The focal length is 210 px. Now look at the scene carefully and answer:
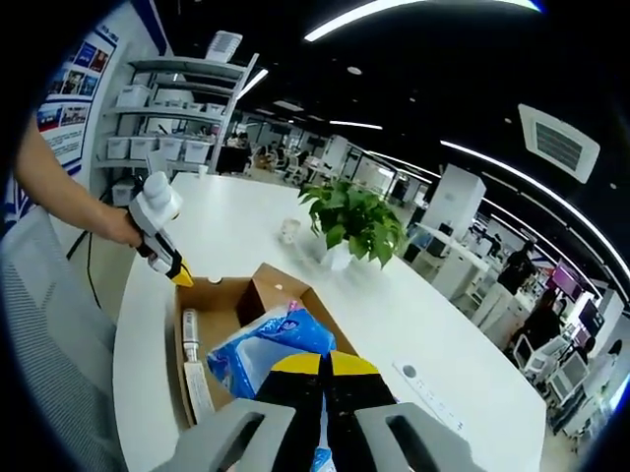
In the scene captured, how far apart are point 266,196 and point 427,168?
5.611 meters

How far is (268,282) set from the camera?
42.4 centimetres

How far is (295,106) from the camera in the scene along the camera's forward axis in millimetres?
4872

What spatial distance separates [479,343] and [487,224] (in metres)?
6.252

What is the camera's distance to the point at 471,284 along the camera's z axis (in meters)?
2.696

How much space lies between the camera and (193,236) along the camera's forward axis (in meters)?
0.580

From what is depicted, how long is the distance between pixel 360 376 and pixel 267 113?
7.105m

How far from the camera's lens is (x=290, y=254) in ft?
2.385

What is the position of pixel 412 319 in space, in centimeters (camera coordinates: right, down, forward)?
(30.1, 22.1, 63.7)

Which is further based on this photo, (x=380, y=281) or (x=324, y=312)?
(x=380, y=281)

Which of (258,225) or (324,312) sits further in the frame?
(258,225)

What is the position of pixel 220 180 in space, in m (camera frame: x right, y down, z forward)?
(-0.730, -0.517, 1.270)

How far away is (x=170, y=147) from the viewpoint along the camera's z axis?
1.509m

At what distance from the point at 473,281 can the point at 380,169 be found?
13.872ft

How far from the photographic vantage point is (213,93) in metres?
2.456

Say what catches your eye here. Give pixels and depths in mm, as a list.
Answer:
- open shoe box [231,295]: 384 mm
- blue soft pack [264,351]: 111 mm

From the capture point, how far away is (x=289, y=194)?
1.579 meters

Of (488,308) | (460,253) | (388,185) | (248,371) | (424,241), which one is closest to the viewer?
(248,371)
